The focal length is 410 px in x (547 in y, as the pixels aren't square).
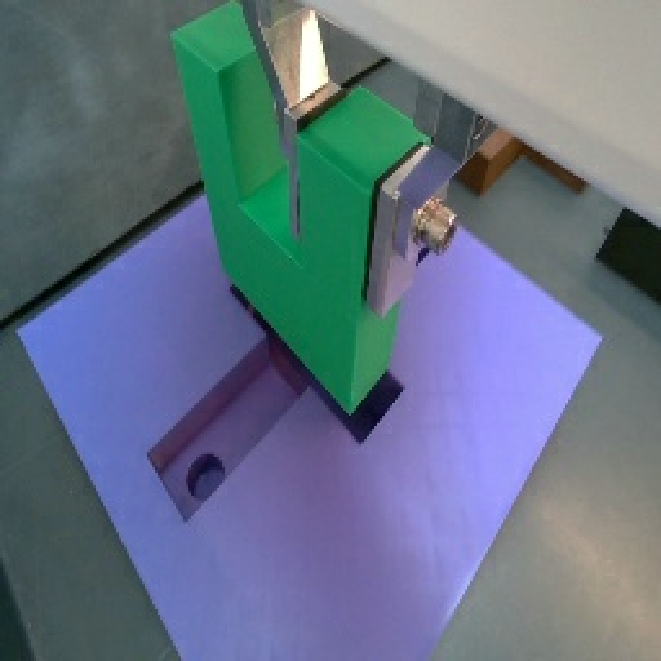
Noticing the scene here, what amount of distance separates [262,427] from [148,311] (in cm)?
8.2

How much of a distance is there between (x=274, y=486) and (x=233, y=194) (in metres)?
0.100

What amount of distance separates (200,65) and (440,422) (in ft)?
0.517

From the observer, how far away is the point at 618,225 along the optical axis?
0.990 ft

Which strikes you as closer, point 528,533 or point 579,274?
point 528,533

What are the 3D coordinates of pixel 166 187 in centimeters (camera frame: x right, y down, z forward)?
(-13.1, -9.2, 33.9)

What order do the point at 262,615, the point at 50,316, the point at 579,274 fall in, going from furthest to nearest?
the point at 579,274, the point at 50,316, the point at 262,615

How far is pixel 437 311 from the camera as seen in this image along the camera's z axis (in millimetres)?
230

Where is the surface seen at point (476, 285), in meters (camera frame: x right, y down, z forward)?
(0.091, -0.021, 0.239)

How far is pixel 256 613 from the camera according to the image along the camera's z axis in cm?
16.0

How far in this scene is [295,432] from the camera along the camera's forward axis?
7.70 inches

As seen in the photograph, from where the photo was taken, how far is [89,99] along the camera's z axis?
30.5 centimetres

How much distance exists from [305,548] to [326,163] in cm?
11.8

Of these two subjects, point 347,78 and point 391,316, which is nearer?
point 391,316

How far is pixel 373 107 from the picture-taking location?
0.134 m

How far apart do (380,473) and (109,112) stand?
292 mm

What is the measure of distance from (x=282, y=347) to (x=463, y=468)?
10.6 cm

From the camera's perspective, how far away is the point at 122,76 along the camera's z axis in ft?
1.038

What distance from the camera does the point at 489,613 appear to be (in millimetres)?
209

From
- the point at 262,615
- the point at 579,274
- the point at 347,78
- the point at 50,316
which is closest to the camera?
the point at 262,615

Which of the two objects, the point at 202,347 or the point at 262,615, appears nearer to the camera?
the point at 262,615

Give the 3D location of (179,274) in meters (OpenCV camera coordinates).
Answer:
(-0.086, -0.026, 0.241)

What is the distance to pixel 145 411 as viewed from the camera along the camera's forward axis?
7.88 inches
